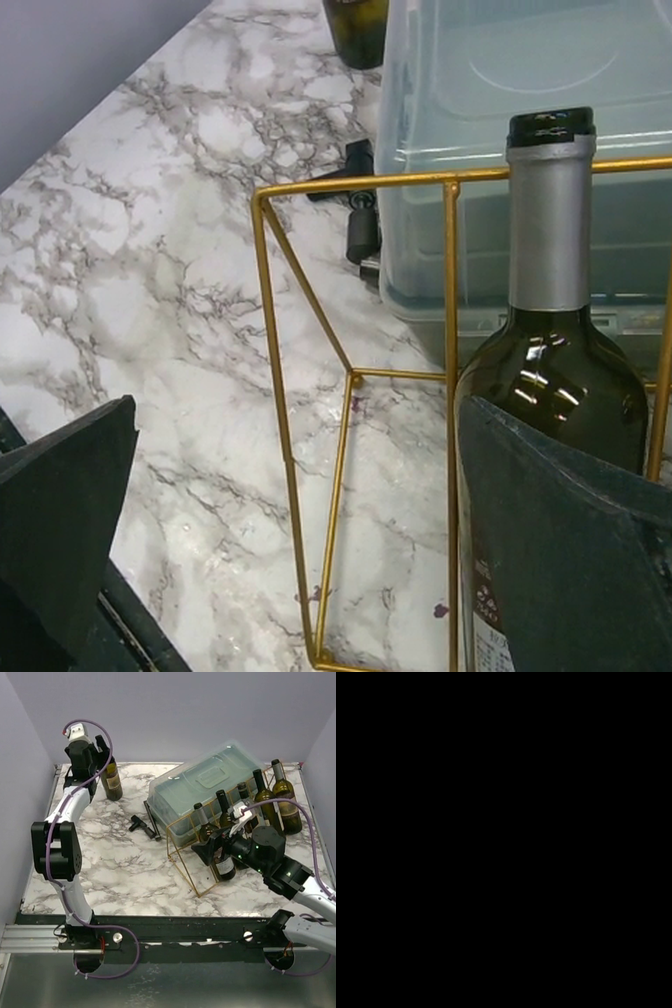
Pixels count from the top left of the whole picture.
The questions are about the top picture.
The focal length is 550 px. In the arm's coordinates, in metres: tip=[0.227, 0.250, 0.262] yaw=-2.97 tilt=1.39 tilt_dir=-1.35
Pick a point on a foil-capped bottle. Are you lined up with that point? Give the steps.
Foil-capped bottle: at (551, 352)
Going straight down, the gripper lands at: (408, 549)
Offset right in the image ≈ 0.078 m
Offset up in the image ≈ 0.037 m
Image right, in the arm's axes = (cos(yaw), sin(yaw)) = (cos(-2.97), sin(-2.97)) = (-0.985, -0.171)
Image up, in the arm's axes = (-sin(yaw), cos(yaw)) = (0.171, -0.985)
Move = offset right × image right + offset up × image up = 0.078 × (-0.985, -0.171) + 0.037 × (0.171, -0.985) = (-0.071, -0.050) m
New position = tip + move = (0.227, 0.250) + (-0.071, -0.050) = (0.156, 0.200) m
Length of the move = √((-0.071)² + (-0.050)²) = 0.087 m
Lined up (within 0.02 m)? 0.087 ≥ 0.02, so no
